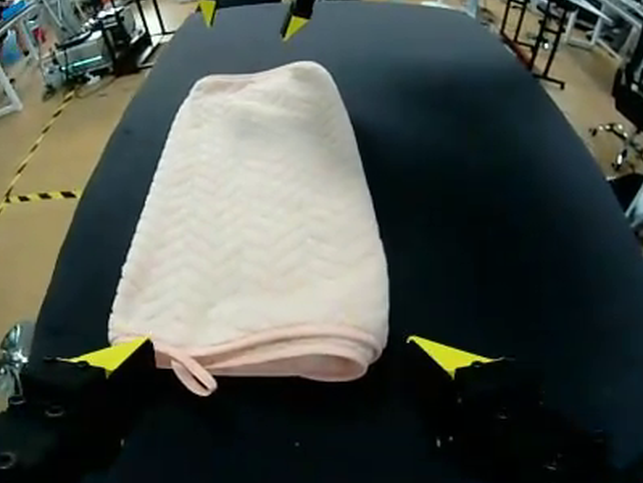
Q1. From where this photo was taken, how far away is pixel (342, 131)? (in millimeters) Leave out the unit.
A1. 330

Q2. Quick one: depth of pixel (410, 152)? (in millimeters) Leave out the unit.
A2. 357

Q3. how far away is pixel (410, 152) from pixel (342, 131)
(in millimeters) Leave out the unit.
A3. 82

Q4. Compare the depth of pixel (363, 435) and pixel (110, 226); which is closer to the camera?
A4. pixel (363, 435)

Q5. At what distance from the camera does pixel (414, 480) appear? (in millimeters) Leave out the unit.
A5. 191

